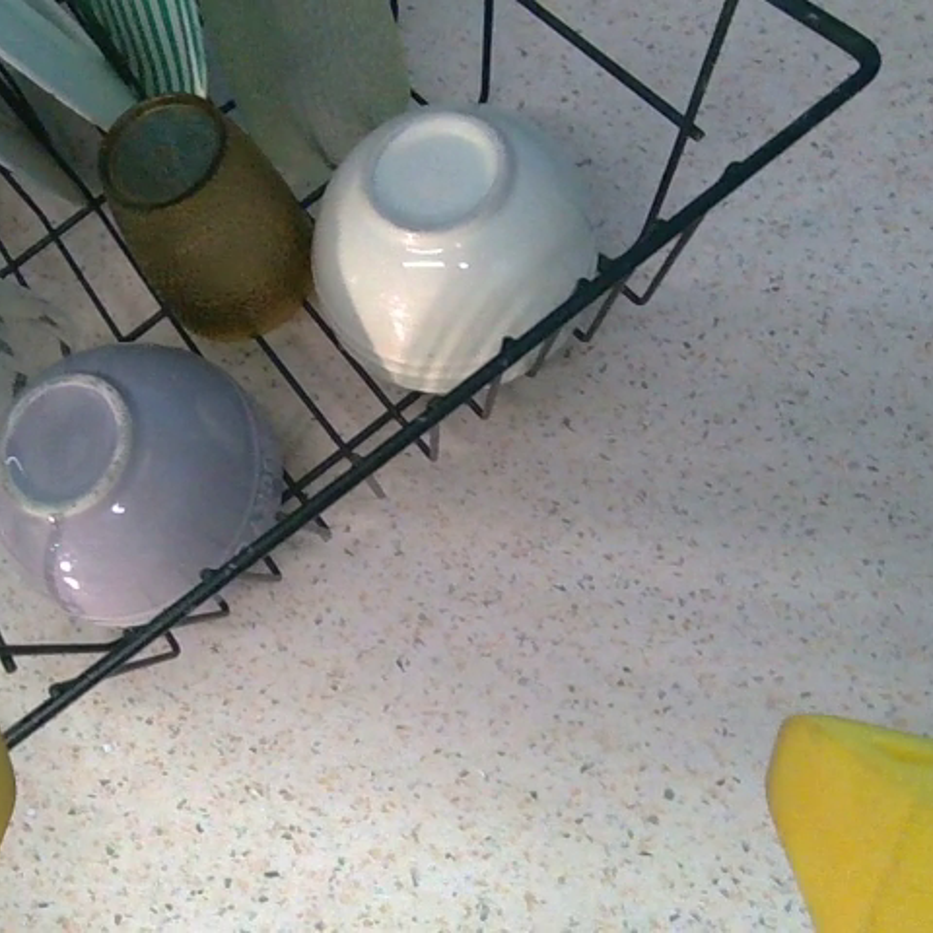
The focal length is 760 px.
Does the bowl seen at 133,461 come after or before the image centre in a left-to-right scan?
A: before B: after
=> A
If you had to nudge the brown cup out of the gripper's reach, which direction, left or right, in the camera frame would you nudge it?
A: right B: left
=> B
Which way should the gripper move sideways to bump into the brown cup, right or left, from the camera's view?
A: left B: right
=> A
